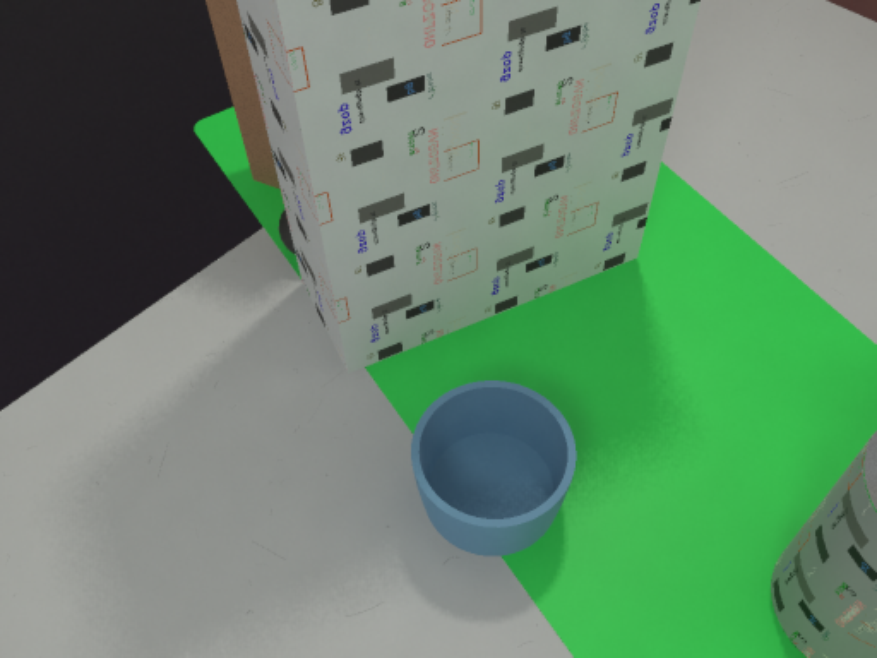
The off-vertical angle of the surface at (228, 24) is 0°.
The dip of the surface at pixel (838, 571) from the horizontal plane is 90°.
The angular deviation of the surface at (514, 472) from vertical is 90°.
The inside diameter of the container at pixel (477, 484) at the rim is 6.7 centimeters.
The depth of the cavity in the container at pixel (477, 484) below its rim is 3.8 centimeters.
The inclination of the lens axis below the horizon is 54°.
